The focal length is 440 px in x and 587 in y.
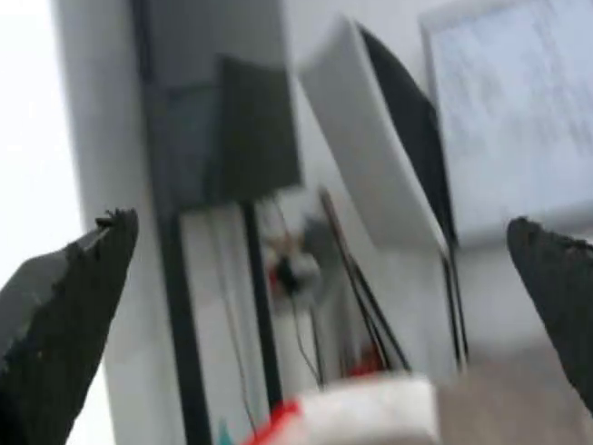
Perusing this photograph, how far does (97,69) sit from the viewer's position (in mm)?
850

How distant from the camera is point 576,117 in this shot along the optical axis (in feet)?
7.996

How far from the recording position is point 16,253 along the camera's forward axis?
0.803 m

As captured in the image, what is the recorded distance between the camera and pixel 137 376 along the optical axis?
0.888 metres

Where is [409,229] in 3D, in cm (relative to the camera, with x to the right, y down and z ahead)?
(43.3, 1.9, 171.0)

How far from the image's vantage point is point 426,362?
9.571ft

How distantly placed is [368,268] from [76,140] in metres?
2.379

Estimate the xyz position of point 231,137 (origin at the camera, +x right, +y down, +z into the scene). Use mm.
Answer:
(-158, -155, 1066)

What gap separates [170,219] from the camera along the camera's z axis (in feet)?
2.765

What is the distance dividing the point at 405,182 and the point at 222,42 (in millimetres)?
787

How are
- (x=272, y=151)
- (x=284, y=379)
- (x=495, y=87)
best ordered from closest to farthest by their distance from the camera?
(x=272, y=151) → (x=284, y=379) → (x=495, y=87)

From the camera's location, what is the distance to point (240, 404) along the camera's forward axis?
1.322m

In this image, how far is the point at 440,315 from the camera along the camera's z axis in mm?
2859

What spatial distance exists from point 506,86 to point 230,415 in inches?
81.82

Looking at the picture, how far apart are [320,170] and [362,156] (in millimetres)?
1295

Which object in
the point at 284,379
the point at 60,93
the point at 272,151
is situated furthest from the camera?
the point at 284,379

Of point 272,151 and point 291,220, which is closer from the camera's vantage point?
point 272,151

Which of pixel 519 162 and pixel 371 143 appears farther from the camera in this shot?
pixel 519 162

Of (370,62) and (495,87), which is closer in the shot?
(370,62)

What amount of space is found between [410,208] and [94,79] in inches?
44.41

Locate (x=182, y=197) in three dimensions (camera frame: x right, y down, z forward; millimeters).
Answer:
(-217, -36, 840)

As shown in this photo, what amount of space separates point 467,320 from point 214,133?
90.85 inches

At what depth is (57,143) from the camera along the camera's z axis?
76.5cm
